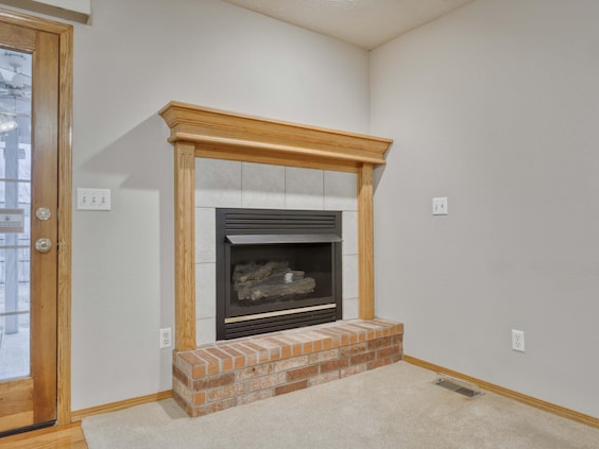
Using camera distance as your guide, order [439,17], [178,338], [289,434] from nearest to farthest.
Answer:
1. [289,434]
2. [178,338]
3. [439,17]

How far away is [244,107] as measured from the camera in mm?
2832

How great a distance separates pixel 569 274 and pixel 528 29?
1400 mm

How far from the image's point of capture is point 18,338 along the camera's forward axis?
209 cm

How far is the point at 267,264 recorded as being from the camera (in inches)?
115

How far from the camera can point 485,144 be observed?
2622 millimetres

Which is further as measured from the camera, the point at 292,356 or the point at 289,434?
the point at 292,356

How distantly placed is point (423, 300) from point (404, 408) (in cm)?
89

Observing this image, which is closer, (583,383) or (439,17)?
(583,383)

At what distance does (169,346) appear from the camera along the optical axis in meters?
2.47

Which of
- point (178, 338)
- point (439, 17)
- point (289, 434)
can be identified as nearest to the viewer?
point (289, 434)

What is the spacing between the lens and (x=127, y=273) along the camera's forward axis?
7.70ft

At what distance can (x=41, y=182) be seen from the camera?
2.14 metres

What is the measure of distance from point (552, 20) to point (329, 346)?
2.27 m

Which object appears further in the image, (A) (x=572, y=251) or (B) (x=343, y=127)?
(B) (x=343, y=127)

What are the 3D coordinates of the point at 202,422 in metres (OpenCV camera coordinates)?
(-0.50, 1.01, 2.13)

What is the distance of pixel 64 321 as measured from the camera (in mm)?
2163

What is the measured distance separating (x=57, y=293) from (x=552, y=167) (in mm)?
2727

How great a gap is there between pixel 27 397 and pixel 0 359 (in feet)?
0.76

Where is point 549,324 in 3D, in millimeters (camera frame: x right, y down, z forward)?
(1368, 546, 2303)

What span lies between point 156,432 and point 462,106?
103 inches

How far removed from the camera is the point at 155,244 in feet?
7.98

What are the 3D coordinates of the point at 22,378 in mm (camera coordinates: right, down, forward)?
(-1386, 771, 2081)
